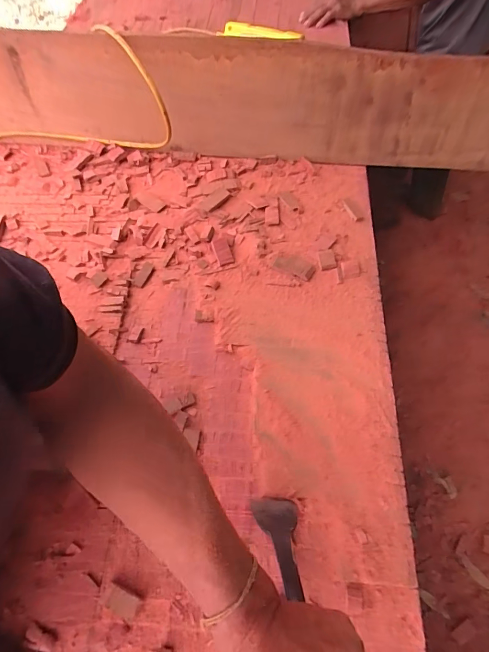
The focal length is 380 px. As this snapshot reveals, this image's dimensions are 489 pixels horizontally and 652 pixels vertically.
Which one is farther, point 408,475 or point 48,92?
point 408,475

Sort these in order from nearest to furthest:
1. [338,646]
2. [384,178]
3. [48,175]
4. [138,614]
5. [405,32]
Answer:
[338,646] → [138,614] → [48,175] → [405,32] → [384,178]

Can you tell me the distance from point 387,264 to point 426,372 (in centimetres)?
60.3

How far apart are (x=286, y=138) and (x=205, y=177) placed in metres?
0.169

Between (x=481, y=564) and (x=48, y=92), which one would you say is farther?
(x=481, y=564)

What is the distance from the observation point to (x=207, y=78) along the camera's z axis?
64.9cm

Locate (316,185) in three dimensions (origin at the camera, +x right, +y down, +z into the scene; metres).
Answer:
(0.137, -0.268, 0.732)

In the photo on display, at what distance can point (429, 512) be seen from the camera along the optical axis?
131.0 cm

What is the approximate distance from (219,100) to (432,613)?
4.970 ft

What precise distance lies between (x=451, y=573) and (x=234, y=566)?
1.307 meters

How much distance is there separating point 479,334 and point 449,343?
0.141 meters

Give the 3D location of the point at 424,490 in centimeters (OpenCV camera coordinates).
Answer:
(63.1, 57.9, 134.4)

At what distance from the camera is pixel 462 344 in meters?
1.615

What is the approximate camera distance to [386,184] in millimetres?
1971

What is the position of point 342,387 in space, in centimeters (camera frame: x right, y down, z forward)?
(13.2, 8.3, 51.5)

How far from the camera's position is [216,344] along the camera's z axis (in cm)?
55.1

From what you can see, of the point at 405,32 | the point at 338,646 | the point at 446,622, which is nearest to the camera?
the point at 338,646

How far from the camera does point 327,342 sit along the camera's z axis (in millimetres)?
551

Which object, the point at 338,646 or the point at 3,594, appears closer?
the point at 338,646

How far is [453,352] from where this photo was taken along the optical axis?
160.0 centimetres

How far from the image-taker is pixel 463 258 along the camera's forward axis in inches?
73.14

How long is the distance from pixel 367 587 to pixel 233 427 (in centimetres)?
22.6

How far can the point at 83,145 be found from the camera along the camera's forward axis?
759mm
